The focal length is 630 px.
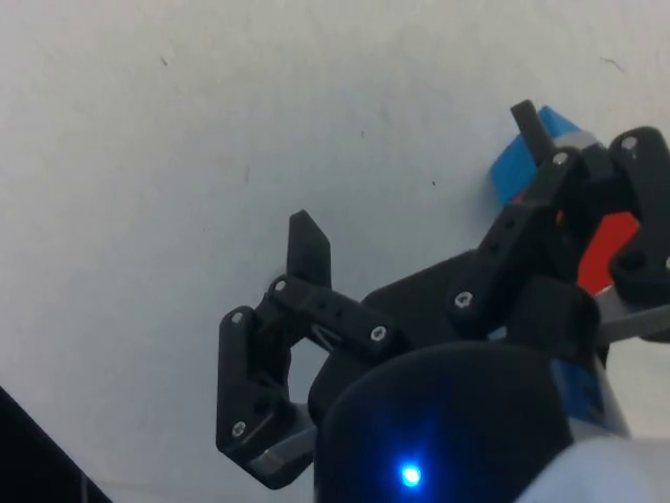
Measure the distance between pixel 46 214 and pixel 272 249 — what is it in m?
0.161

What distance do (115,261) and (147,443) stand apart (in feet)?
0.690

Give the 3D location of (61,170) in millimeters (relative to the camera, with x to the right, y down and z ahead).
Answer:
(-185, -62, 431)

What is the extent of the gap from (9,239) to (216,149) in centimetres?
18.0

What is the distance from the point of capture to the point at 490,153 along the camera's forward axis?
1.309ft

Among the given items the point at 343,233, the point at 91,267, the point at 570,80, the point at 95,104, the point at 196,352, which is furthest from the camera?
the point at 196,352

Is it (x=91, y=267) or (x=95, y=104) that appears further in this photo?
(x=91, y=267)

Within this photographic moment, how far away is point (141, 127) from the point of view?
0.407 m

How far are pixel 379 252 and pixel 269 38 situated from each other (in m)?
0.161

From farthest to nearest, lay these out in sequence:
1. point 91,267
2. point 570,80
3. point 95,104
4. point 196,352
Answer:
point 196,352 > point 91,267 > point 95,104 > point 570,80

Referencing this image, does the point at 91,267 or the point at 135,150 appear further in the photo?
the point at 91,267

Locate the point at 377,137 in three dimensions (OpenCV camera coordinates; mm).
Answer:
(25, -78, 399)

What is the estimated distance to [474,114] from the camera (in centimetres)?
38.5

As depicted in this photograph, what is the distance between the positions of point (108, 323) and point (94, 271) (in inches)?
2.01

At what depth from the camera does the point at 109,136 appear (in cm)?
41.3

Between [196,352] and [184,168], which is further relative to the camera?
[196,352]

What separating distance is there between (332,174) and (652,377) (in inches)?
11.78

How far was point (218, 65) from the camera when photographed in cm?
38.0

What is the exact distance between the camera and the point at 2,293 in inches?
19.71

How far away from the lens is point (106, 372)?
544 millimetres

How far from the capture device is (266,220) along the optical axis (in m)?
0.441

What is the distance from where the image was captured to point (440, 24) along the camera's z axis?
14.03 inches

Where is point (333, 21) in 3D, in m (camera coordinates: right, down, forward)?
(-0.002, -0.136, 0.360)
